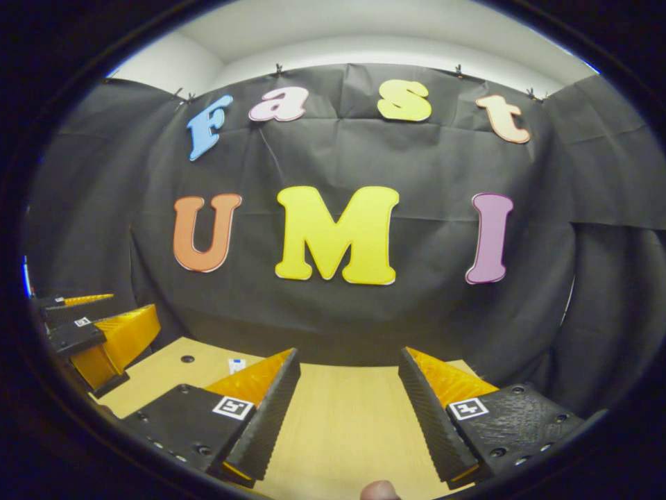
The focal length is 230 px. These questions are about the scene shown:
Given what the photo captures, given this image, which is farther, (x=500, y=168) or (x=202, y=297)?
(x=202, y=297)

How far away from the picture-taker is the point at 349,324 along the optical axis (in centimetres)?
58.5

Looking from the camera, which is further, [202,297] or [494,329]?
[202,297]

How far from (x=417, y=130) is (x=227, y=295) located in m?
0.809

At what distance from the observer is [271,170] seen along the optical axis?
0.617 metres

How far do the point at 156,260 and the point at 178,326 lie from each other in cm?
31.0

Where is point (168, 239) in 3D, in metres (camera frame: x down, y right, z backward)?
(-0.064, -0.643, -0.721)

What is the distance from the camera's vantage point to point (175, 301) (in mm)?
712

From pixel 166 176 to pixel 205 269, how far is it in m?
0.510

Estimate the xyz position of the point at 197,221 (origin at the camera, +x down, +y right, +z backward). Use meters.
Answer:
(-0.121, -0.465, -0.682)

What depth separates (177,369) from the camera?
0.545 metres

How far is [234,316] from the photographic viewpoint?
2.176 feet

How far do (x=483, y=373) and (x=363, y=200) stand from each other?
74.2 cm

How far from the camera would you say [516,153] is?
48.3 centimetres

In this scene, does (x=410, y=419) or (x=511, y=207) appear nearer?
(x=410, y=419)

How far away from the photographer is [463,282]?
53.9 cm

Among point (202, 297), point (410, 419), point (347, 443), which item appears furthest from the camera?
point (202, 297)

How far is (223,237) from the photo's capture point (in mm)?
658

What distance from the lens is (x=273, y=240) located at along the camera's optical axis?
0.620m

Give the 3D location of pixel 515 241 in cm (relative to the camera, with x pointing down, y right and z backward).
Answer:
(-4.5, 52.2, -50.6)

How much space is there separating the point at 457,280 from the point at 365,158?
447 millimetres

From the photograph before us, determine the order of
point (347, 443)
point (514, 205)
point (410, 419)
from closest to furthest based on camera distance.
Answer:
point (347, 443), point (410, 419), point (514, 205)

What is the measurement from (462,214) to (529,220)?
24.7 cm
